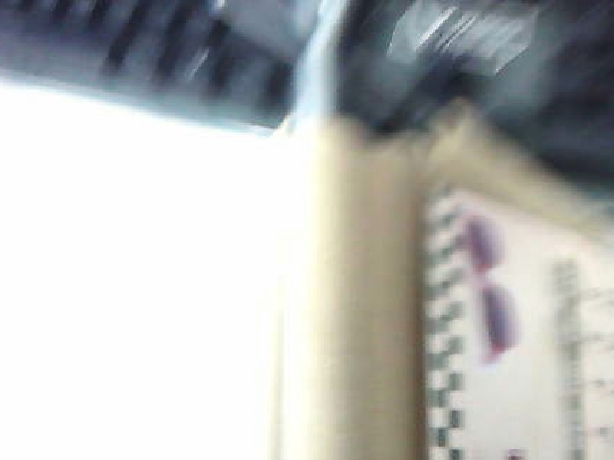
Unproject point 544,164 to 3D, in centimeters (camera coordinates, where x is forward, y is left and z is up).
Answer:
(21.4, -7.9, 2.2)

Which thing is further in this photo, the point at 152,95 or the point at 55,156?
the point at 55,156

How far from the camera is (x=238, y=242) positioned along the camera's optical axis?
275 mm

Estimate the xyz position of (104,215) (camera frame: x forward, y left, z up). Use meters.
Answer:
(0.297, 0.091, 0.006)

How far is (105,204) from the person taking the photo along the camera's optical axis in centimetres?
29.8

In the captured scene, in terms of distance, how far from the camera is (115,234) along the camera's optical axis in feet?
0.959

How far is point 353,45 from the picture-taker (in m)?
0.242

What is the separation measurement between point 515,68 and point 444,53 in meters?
0.026

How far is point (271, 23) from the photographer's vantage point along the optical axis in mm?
253

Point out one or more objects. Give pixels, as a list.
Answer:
- page (583, 427)

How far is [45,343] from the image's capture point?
28.7 centimetres

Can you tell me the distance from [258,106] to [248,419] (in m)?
0.120

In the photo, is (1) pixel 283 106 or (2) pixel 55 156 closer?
(1) pixel 283 106

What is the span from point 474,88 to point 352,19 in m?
0.054

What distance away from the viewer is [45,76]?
0.289 meters

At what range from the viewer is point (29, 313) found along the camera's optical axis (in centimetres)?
29.3

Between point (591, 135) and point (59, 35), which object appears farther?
point (59, 35)

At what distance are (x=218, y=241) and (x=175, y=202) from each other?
1.12 inches
